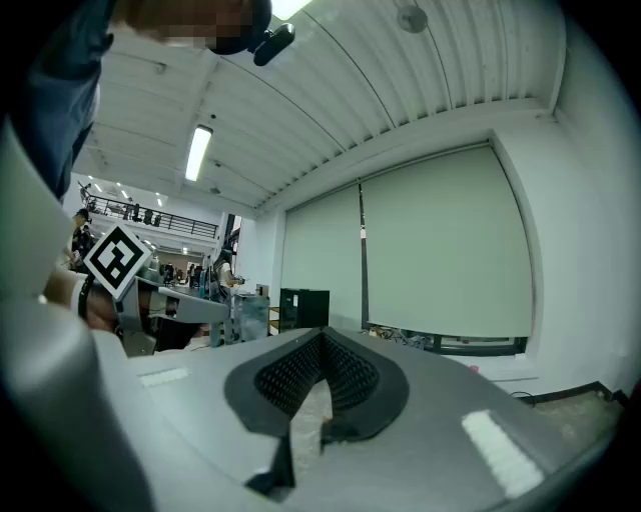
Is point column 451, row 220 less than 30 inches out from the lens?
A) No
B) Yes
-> A
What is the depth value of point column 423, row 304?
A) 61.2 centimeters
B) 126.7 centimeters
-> B
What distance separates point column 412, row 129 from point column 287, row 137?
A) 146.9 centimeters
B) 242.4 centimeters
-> A
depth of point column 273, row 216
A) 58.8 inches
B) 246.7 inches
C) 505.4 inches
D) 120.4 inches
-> D
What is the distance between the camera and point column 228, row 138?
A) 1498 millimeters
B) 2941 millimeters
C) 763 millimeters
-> A
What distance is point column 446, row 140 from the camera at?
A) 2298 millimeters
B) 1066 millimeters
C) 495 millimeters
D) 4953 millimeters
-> B
